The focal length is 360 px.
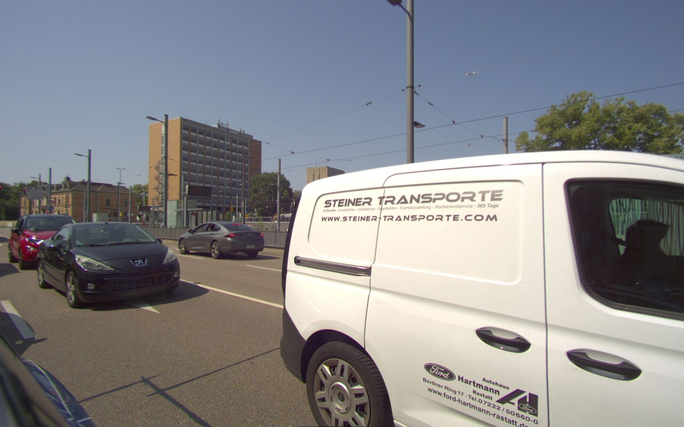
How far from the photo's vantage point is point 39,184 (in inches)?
2319

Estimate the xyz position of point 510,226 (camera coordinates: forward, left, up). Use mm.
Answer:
(1599, -781, -63)

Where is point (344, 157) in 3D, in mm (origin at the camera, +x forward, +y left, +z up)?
(2502, -52, 379)

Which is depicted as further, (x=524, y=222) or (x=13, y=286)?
(x=13, y=286)

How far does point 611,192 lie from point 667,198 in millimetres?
164

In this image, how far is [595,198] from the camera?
1492 mm

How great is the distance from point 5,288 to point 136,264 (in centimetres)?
408

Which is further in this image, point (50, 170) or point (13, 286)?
point (50, 170)

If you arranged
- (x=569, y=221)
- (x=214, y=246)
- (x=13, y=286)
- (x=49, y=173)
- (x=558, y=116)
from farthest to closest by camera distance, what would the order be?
(x=49, y=173) > (x=214, y=246) > (x=13, y=286) > (x=558, y=116) > (x=569, y=221)

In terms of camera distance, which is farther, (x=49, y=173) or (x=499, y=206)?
(x=49, y=173)

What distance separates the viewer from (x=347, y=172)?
8.60 ft

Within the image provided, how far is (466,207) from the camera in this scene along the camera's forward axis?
187 centimetres

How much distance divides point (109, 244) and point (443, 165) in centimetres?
656

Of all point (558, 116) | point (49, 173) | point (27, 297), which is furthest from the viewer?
point (49, 173)

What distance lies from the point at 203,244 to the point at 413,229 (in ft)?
43.9

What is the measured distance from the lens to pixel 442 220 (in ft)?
6.01

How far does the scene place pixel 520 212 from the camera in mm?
1615

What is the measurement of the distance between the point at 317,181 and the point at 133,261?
4.73 m

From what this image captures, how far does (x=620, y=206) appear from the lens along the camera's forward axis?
1.47 metres

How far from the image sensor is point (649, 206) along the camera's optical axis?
1338mm

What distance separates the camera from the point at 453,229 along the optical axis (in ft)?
5.78

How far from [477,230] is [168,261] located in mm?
6152

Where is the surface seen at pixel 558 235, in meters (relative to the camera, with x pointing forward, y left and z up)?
(1.46, -0.91, -0.09)
